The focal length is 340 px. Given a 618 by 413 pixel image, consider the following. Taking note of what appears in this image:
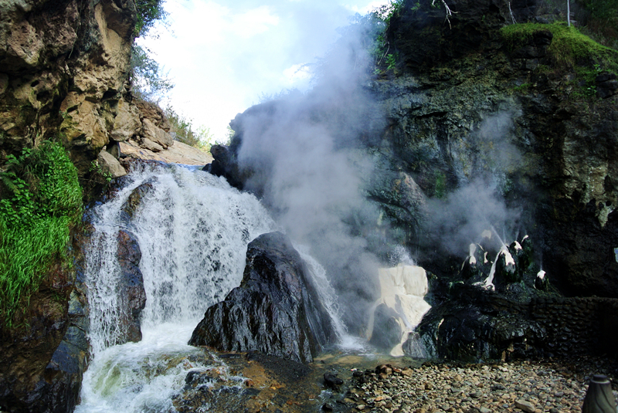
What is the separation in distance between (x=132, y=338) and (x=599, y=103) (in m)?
9.92

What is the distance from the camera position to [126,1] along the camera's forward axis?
254 inches

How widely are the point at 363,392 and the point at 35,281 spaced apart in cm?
393

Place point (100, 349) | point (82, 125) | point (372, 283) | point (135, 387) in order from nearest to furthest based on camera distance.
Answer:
1. point (135, 387)
2. point (100, 349)
3. point (82, 125)
4. point (372, 283)

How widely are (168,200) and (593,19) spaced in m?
12.2

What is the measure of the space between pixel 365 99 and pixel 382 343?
19.5 ft

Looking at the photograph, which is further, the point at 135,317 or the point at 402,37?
the point at 402,37

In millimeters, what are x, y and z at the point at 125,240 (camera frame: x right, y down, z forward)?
(-3297, 611, 6090)

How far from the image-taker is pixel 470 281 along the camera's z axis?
7.11 metres

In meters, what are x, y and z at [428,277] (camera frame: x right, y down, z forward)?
(2.66, 1.58, 7.55)

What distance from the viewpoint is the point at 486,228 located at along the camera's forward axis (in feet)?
24.9

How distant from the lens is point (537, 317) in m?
5.79

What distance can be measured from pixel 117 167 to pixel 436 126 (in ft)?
24.8

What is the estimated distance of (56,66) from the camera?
15.2 ft

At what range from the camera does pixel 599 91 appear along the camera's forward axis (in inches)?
284

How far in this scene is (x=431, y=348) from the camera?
5973mm

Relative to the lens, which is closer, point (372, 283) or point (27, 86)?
point (27, 86)

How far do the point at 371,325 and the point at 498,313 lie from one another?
228 cm

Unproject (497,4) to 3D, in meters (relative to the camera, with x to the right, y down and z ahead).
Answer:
(4.74, -5.08, 8.50)

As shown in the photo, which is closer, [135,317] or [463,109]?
[135,317]

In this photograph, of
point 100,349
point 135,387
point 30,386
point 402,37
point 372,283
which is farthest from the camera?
point 402,37

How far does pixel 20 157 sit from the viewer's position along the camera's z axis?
167 inches

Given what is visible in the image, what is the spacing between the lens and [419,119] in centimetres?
831
